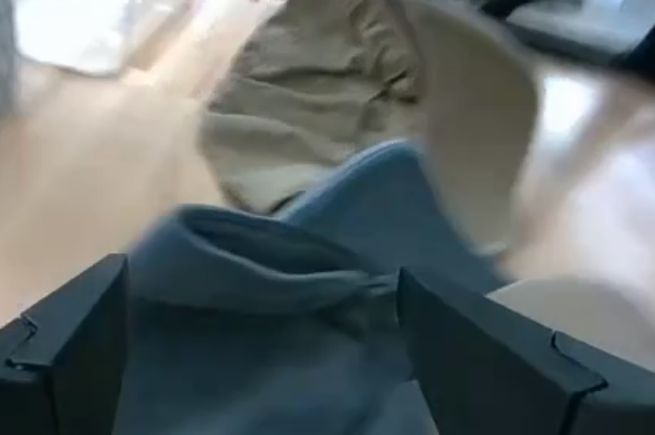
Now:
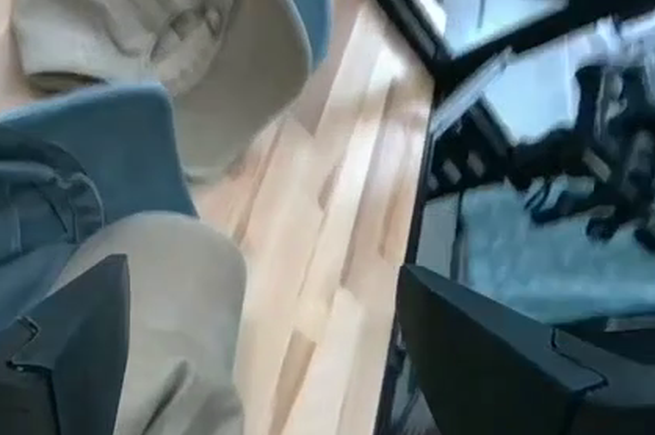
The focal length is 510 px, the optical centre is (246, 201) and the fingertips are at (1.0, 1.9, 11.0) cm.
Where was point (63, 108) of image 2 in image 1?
[330, 190]
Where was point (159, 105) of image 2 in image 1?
[413, 167]
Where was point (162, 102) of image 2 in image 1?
[414, 162]
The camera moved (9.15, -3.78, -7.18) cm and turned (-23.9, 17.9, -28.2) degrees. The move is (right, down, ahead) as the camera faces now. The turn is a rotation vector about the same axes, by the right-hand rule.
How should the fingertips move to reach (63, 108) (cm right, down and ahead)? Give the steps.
In image 1: (330, 190)
Lens distortion: small
With the camera's turn undone = (330, 190) rotated by (23.9, -17.9, 28.2) degrees = (225, -24)
Shift in x = 225 − 63 = 162 px
Pixels from centre = 225 − 246 = -21 px
Depth = (focal length × move right − pixels from centre × move ahead) ÷ shift = (510 × 9.15 − (-21) × (-7.18)) ÷ 162 = (4666.5 − 150.78) ÷ 162 = 4515.72 ÷ 162 = 27.9 cm
Right of the camera = (x − centre x) × depth ÷ focal length = (63 − 246) × 27.9 ÷ 510 = -10.0 cm
Down from the camera = (y − centre y) × depth ÷ focal length = (108 − 201) × 27.9 ÷ 510 = -5.1 cm
Offset = (right, down, depth) − fingertips = (-10.0, -5.1, 27.9) − (1.0, 1.9, 11.0) = (-11.0, -7.0, 16.9) cm
Between the fingers? no
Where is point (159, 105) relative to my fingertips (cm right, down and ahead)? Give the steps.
In image 1: (413, 167)
Lens distortion: small
With the camera's turn undone = (413, 167) rotated by (23.9, -17.9, 28.2) degrees = (309, 1)
Shift in x = 309 − 159 = 150 px
Pixels from centre = 309 − 246 = 63 px
Depth = (focal length × move right − pixels from centre × move ahead) ÷ shift = (510 × 9.15 − 63 × (-7.18)) ÷ 150 = (4666.5 − (-452.34)) ÷ 150 = 5118.84 ÷ 150 = 34.1 cm
Right of the camera = (x − centre x) × depth ÷ focal length = (159 − 246) × 34.1 ÷ 510 = -5.8 cm
Down from the camera = (y − centre y) × depth ÷ focal length = (105 − 201) × 34.1 ÷ 510 = -6.4 cm
Offset = (right, down, depth) − fingertips = (-5.8, -6.4, 34.1) − (1.0, 1.9, 11.0) = (-6.8, -8.3, 23.1) cm
Between the fingers? no
